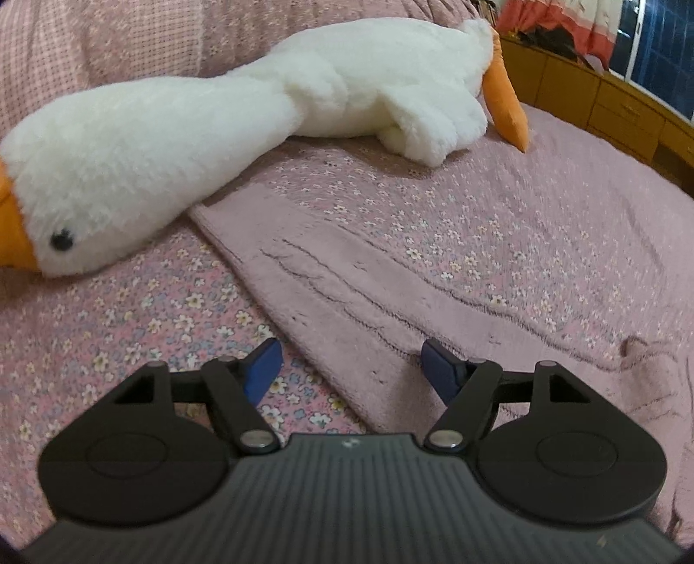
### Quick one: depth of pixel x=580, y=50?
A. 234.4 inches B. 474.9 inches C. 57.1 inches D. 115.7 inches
C. 57.1 inches

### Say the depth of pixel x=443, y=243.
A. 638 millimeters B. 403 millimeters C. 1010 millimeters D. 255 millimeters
D. 255 millimeters

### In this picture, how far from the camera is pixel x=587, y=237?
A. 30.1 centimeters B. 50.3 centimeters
A. 30.1 centimeters

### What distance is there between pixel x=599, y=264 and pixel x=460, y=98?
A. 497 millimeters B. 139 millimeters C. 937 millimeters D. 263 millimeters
D. 263 millimeters

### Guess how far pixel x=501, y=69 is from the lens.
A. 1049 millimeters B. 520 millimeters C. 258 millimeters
B. 520 millimeters

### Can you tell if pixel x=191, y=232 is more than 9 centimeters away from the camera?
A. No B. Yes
B. Yes

